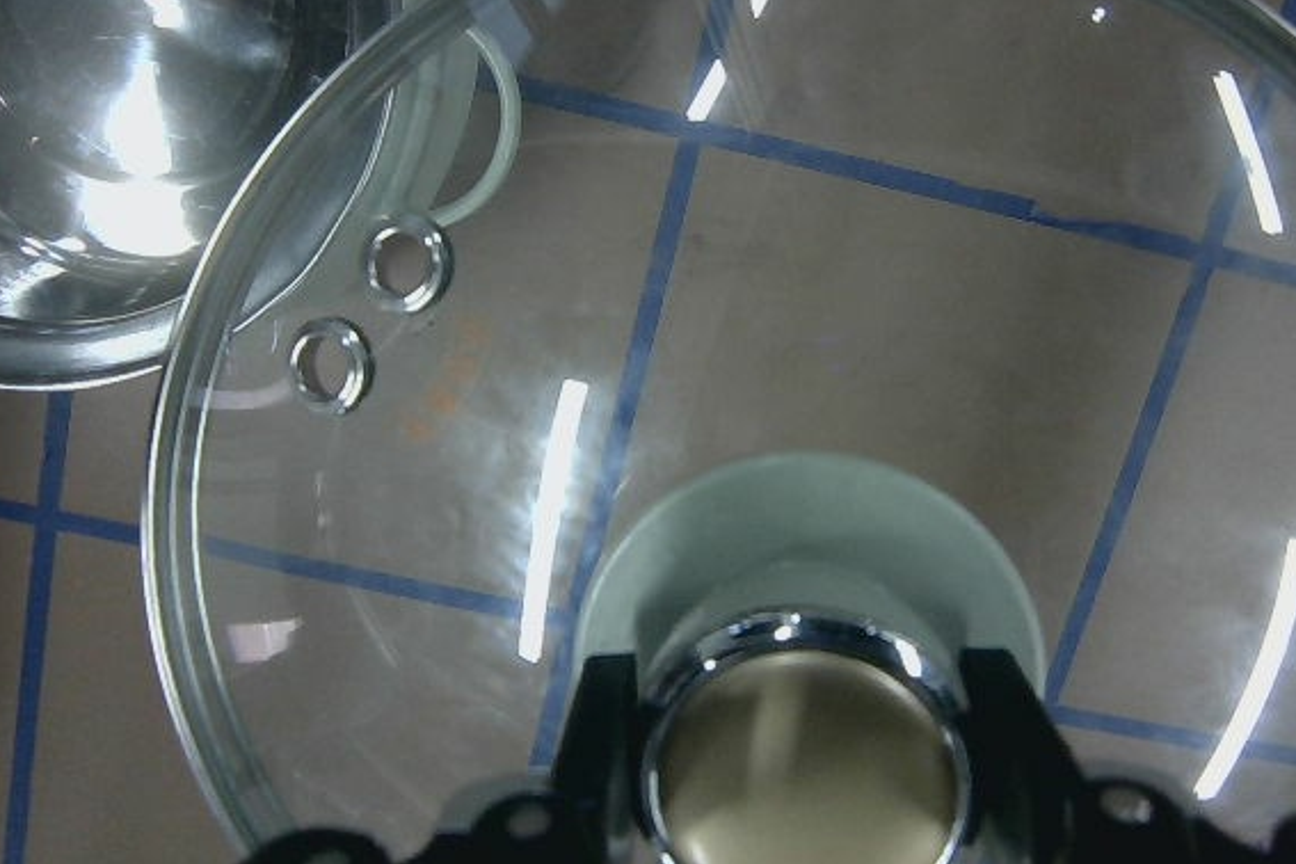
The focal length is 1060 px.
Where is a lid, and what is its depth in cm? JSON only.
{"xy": [926, 181], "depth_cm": 41.7}
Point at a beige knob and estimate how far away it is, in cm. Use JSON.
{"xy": [805, 755], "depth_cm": 12.7}
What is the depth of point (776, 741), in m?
0.127
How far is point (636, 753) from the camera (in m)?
0.133
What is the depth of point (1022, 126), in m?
0.411
